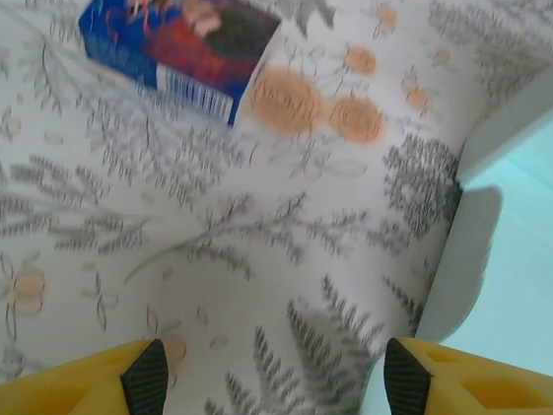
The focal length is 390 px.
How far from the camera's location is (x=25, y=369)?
0.131 meters

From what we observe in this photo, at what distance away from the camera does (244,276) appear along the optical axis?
0.162 meters

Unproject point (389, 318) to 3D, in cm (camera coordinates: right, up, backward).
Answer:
(5.1, -5.0, -17.2)

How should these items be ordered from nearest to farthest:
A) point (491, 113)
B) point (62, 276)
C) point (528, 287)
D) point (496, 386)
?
point (496, 386) → point (62, 276) → point (528, 287) → point (491, 113)

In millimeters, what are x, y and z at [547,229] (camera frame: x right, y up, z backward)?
(149, -12, -211)

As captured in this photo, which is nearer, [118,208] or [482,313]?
[118,208]

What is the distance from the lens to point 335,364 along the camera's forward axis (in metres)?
0.159

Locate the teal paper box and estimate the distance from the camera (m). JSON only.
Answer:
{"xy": [531, 265], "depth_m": 0.201}

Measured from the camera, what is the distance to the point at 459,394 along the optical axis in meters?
0.064

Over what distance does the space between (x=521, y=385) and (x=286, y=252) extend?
111 millimetres

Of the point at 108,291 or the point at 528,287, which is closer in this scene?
the point at 108,291

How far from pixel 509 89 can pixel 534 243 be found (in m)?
0.101

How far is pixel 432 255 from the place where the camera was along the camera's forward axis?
0.618 ft

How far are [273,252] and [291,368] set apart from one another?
0.158 feet

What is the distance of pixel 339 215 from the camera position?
0.600 feet

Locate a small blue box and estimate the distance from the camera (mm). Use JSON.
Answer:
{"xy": [181, 48], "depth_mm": 160}

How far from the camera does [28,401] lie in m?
0.064

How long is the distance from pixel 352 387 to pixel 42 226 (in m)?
0.141

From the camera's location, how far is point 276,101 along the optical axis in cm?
19.6
